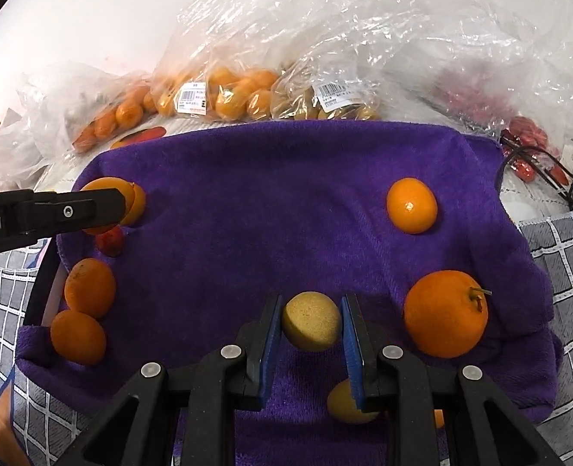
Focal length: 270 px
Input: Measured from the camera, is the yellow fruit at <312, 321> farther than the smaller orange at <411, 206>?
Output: No.
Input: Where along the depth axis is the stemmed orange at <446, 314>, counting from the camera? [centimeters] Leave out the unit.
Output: 9.5
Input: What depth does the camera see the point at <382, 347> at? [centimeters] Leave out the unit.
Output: 8.0
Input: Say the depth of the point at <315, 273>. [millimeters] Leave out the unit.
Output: 151
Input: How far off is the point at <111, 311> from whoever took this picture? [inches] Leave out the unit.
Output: 5.9
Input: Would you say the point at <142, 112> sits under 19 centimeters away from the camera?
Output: No.
